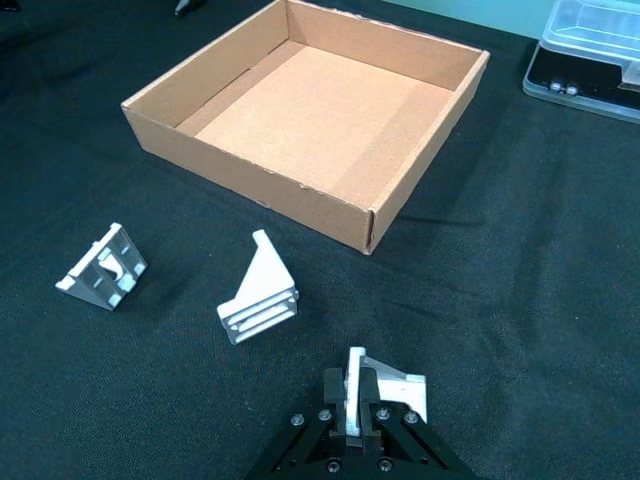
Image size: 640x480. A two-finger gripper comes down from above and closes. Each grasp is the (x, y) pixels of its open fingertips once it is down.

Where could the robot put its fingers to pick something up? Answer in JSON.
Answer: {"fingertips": [[206, 340], [307, 284]]}

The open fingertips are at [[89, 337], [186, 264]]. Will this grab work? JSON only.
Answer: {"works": false, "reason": "slips"}

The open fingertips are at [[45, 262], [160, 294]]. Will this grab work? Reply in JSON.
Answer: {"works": true}

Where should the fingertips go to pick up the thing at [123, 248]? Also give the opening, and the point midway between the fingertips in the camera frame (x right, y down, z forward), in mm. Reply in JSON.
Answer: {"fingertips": [[52, 302], [147, 235]], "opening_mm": 61, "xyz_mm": [-126, 15, 227]}

